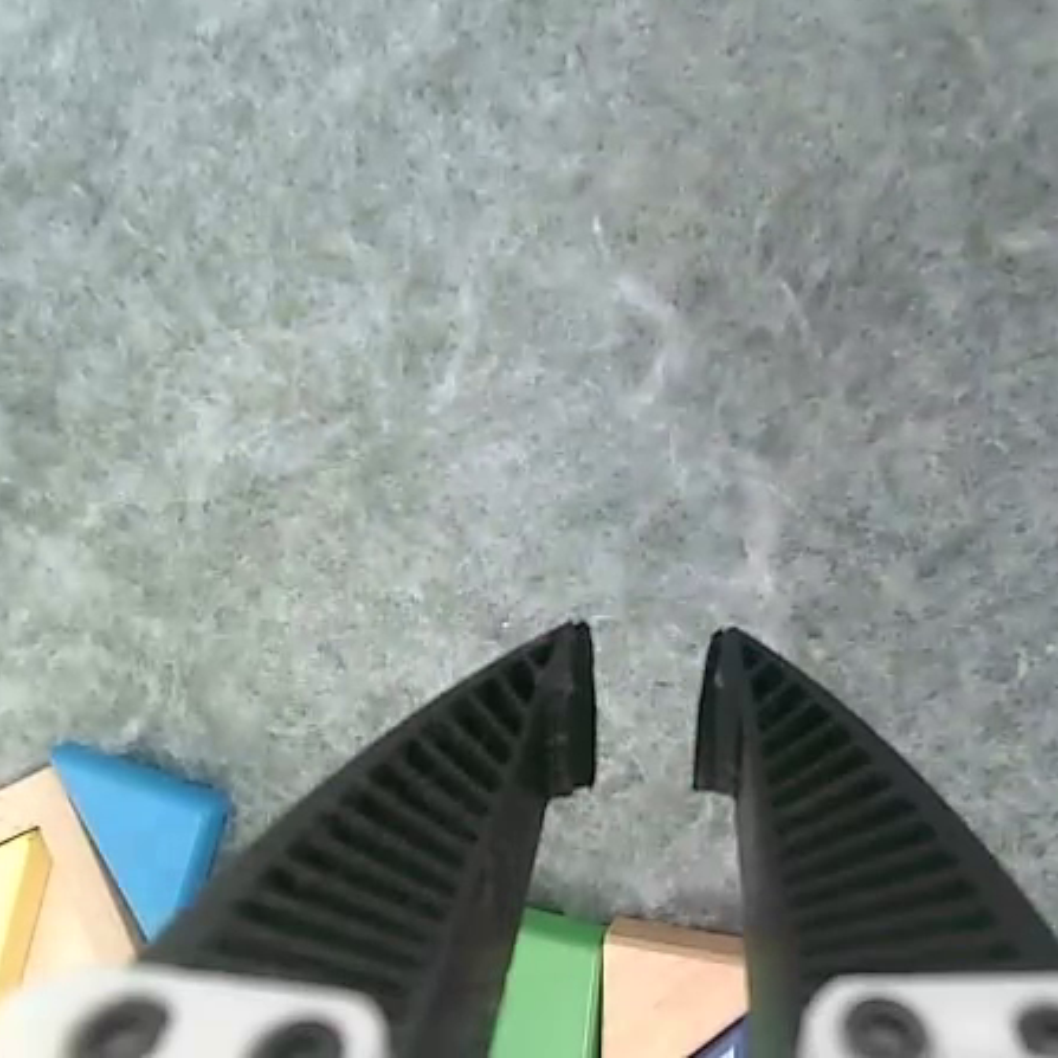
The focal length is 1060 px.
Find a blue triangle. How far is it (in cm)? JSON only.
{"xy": [152, 822], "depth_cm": 21.0}
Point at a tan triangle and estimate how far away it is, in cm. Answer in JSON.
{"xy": [673, 981], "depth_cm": 18.5}
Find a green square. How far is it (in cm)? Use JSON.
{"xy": [550, 1000], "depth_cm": 19.1}
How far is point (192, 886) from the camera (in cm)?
21.2
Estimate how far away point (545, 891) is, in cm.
20.0
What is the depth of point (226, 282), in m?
0.21
